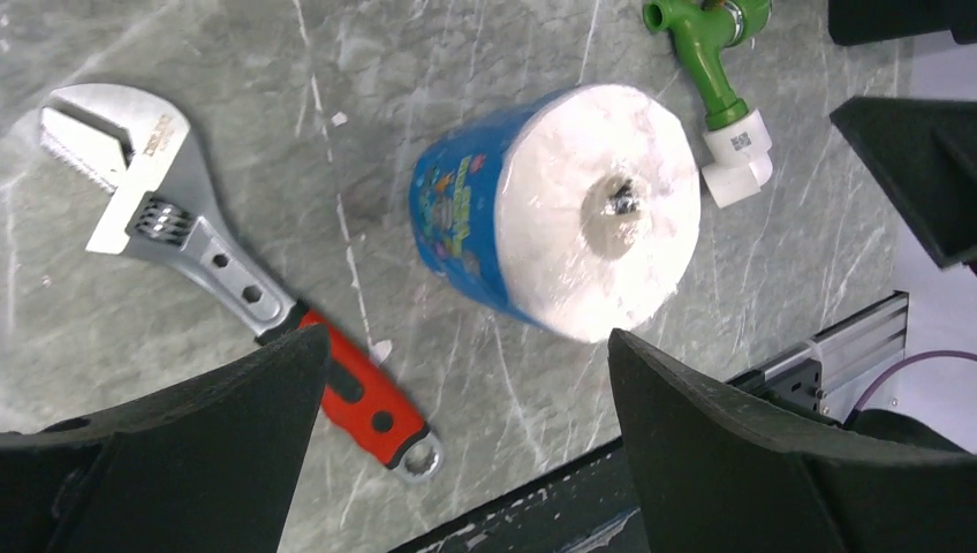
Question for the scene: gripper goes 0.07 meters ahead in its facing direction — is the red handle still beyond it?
No.

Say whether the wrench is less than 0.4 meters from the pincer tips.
Yes.

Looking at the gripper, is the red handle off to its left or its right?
left

